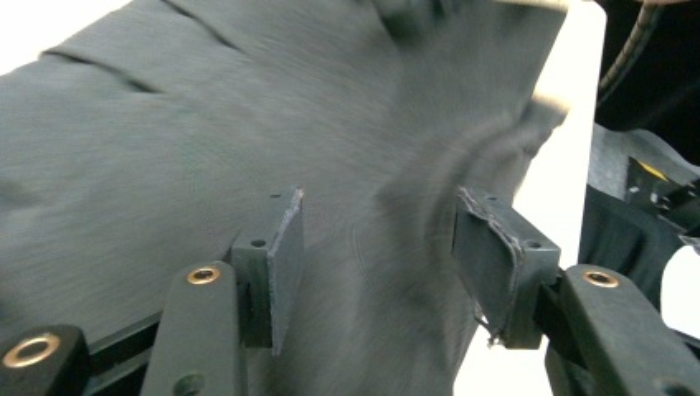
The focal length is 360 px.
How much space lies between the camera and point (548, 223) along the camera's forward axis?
19.9 cm

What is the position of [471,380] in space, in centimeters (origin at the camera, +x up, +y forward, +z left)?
(-7.5, 14.7, -5.0)

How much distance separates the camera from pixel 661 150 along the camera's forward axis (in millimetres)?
1360

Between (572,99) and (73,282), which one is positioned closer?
(73,282)

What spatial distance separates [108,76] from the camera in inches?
7.50

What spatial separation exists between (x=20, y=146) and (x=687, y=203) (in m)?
1.572

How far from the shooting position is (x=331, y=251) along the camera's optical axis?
163 millimetres

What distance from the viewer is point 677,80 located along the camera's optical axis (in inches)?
37.88

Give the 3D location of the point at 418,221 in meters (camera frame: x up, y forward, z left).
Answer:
(-0.012, 0.182, -0.035)

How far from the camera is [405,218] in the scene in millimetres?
182

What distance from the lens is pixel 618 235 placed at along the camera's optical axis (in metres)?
0.283

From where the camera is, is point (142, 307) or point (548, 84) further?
point (548, 84)

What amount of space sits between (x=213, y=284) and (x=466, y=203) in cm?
6.5

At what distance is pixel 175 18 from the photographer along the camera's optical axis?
0.728 ft

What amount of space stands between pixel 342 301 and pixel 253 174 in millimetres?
77

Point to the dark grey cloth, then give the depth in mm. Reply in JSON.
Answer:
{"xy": [165, 124], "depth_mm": 183}

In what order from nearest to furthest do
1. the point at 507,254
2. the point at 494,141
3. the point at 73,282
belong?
the point at 507,254 < the point at 73,282 < the point at 494,141

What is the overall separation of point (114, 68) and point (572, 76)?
321 millimetres
